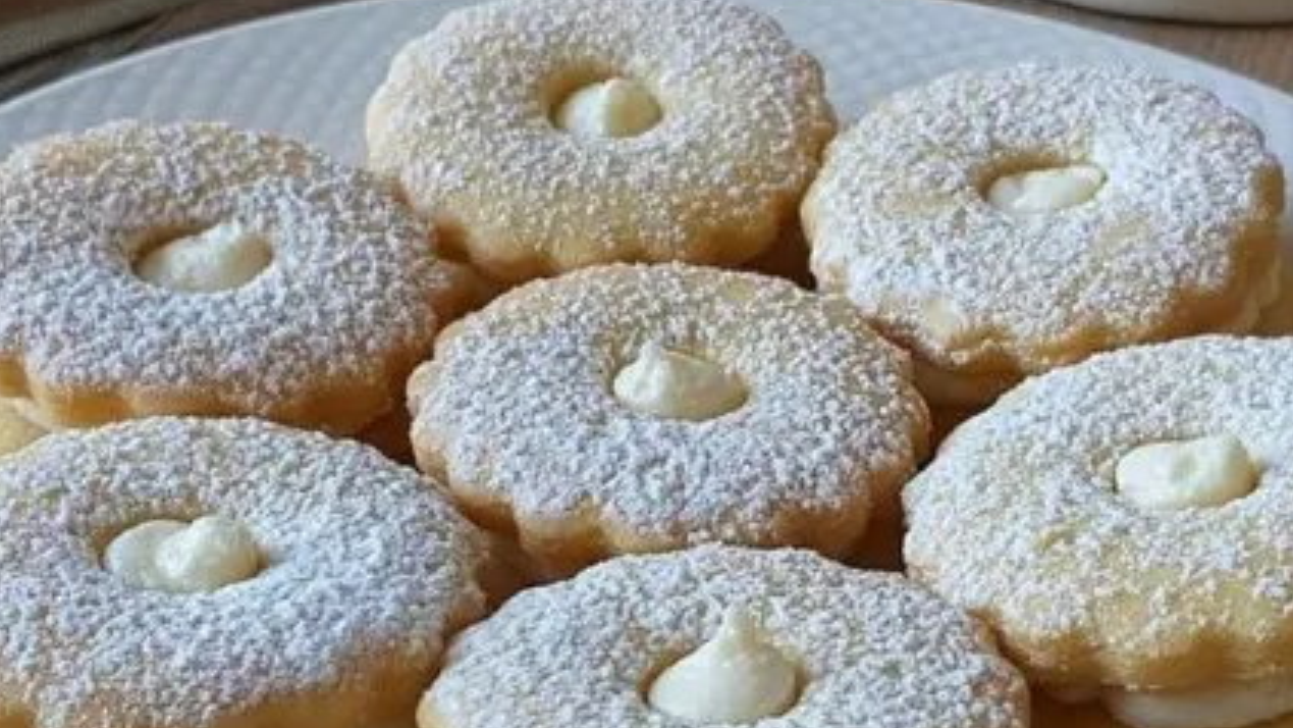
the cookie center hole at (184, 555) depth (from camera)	42.7cm
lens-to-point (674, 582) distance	42.5cm
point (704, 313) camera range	47.4cm
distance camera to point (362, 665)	41.6cm
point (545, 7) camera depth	53.2cm
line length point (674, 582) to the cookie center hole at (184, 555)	5.2cm
